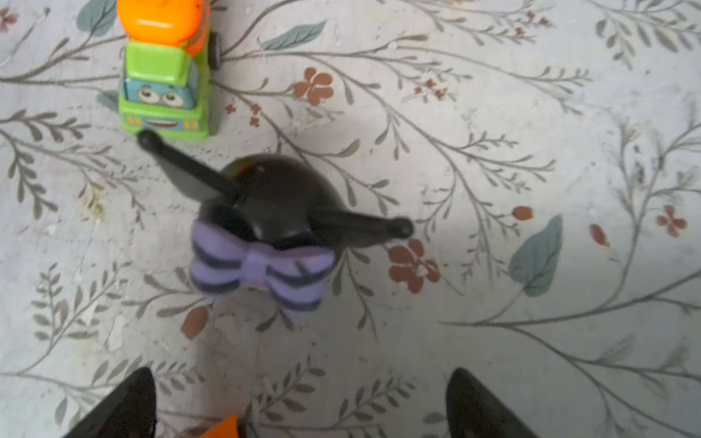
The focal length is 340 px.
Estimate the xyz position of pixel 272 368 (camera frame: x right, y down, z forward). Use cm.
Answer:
(-2.8, 4.7, 11.8)

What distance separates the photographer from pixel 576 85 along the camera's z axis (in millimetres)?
159

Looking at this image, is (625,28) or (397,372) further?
(625,28)

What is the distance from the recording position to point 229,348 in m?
0.115

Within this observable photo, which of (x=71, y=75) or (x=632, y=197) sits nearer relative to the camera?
(x=71, y=75)

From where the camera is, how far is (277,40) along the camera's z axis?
5.26 inches

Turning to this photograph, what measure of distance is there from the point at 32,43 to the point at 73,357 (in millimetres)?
112

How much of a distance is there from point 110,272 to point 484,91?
0.525 ft

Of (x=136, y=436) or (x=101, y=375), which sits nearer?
(x=136, y=436)

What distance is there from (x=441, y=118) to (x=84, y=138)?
0.456 ft

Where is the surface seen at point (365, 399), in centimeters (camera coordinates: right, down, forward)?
(0.4, 5.7, 12.3)

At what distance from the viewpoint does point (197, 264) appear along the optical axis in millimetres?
66

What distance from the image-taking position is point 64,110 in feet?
0.368

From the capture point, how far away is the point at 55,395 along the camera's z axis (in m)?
0.102

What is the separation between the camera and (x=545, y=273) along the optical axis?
0.144 metres

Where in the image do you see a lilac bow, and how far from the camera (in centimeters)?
(255,264), 6.8 centimeters

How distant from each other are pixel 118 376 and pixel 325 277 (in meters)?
0.088

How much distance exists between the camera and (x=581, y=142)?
6.13 inches
